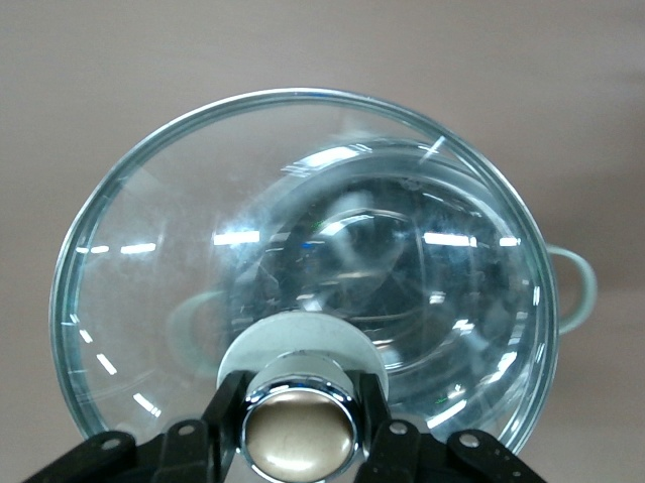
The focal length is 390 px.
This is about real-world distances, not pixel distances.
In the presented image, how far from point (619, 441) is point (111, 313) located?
0.545 metres

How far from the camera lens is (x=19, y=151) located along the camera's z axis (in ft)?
1.238

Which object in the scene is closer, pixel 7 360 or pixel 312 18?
pixel 312 18

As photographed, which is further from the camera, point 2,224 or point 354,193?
point 2,224

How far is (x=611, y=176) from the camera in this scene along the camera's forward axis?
37.4 centimetres

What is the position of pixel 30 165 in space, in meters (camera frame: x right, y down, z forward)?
(-0.284, -0.074, 0.381)

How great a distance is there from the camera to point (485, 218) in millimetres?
205

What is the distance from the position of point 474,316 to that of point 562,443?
0.351m

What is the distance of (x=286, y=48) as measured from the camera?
1.156ft

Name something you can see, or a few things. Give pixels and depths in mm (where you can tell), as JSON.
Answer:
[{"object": "loop handle", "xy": [577, 292]}, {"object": "lid", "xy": [304, 223], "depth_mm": 216}]

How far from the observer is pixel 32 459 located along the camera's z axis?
46.3 cm

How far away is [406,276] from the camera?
0.224m

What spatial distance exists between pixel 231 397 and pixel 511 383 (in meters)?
0.159

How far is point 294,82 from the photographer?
35.9cm

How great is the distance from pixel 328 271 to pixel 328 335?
59 mm

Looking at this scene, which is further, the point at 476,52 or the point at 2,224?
the point at 2,224

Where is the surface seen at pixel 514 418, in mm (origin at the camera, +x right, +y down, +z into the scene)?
(106, 98, 212)

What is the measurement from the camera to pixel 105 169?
1.251 feet
